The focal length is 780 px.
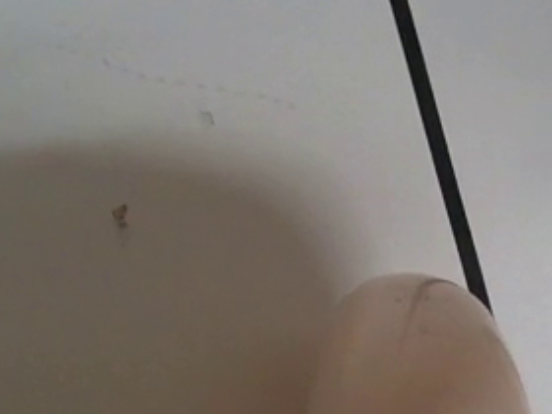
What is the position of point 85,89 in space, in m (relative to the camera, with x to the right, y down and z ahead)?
(-0.024, -0.015, 0.109)

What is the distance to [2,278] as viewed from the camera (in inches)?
3.93

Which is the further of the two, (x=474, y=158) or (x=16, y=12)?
(x=474, y=158)

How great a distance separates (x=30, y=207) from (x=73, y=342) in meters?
0.018

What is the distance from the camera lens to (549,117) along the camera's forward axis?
146 mm

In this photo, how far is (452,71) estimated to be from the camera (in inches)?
5.40

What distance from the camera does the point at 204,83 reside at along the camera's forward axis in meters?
0.116

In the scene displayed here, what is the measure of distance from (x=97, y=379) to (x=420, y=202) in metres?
0.059

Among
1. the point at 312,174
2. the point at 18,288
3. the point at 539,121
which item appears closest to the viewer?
the point at 18,288

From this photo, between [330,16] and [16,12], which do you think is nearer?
[16,12]

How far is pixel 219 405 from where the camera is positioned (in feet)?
0.354

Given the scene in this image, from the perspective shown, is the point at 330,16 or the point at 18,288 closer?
the point at 18,288

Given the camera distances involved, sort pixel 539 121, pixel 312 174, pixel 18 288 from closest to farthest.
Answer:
pixel 18 288
pixel 312 174
pixel 539 121

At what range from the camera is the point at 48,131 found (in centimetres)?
10.6

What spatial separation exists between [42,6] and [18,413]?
0.052 metres

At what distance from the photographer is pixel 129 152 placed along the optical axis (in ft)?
0.360

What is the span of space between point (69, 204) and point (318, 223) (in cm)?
3.6

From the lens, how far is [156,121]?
11.2 centimetres

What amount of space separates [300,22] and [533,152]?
0.164 feet

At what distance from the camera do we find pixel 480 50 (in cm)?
14.1

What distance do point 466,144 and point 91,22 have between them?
64 millimetres

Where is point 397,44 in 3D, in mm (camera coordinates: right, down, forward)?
(21, -27, 133)

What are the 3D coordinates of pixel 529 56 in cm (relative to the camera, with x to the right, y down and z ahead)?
(4.8, -2.9, 14.6)
